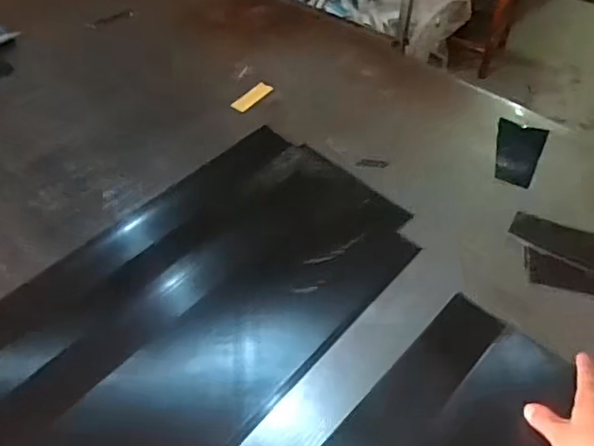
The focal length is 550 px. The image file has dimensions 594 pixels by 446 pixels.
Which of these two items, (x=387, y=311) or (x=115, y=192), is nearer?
(x=387, y=311)

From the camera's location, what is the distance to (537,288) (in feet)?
2.157

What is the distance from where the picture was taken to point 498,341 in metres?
0.592

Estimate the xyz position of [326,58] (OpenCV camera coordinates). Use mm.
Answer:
(51, -285, 957)

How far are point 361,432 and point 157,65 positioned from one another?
0.749 m

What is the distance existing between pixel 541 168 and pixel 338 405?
0.475 meters

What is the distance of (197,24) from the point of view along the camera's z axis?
3.527ft

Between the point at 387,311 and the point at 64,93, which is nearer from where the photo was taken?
the point at 387,311

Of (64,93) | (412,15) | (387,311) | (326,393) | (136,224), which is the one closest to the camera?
(326,393)

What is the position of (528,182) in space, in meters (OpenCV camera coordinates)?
(0.329, -0.058, 0.782)

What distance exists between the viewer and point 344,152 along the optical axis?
2.720ft

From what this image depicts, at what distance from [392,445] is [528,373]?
16.3 centimetres

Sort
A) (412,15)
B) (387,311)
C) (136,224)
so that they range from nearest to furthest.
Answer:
(387,311), (136,224), (412,15)

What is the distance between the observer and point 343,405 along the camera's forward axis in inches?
21.54

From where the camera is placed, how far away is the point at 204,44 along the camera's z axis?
1.038m

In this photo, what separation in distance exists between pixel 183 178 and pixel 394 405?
42.5 cm

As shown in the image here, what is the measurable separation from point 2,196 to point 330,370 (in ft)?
1.669

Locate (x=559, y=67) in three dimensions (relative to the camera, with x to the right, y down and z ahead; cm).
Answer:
(99.0, -58.5, 208.0)

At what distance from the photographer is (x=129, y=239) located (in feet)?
2.312

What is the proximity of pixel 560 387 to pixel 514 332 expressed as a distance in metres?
0.071

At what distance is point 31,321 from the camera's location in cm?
62.8

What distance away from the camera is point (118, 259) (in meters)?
0.691

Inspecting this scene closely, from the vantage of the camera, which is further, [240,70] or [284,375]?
[240,70]
